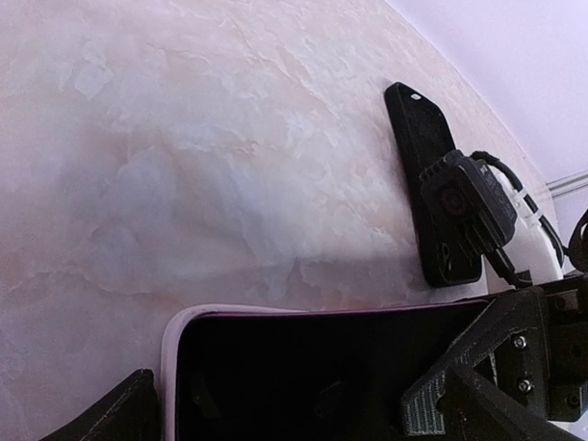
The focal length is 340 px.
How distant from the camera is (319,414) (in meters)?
0.10

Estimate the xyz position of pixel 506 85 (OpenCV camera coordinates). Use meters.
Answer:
(0.326, -0.208, 0.423)

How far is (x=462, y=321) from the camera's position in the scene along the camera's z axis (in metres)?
0.14

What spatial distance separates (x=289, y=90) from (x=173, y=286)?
0.12 meters

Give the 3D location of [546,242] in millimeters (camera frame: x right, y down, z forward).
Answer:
(137, 12, 150)

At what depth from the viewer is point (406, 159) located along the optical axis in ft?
0.72

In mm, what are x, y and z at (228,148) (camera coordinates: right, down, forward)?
(-28, -31, 142)

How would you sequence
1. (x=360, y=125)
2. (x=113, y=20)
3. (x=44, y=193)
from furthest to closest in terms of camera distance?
(x=360, y=125) → (x=113, y=20) → (x=44, y=193)

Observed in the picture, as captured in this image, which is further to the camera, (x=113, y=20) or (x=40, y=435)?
(x=113, y=20)

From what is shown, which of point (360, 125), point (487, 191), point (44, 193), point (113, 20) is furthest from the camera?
point (360, 125)

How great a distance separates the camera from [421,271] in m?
0.20

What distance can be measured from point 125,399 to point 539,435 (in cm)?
10.2

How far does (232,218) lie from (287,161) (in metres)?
0.04

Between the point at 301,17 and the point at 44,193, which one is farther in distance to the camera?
the point at 301,17

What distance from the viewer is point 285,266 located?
5.64 inches

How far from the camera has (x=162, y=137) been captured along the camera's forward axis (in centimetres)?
12.5

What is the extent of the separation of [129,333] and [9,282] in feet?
0.14

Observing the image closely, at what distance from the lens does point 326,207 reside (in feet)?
0.55

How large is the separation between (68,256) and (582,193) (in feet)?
2.93

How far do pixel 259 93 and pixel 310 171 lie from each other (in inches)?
1.85

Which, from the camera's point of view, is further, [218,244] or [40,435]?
[218,244]

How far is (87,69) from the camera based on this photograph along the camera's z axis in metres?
0.11

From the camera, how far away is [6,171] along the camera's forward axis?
0.09 metres
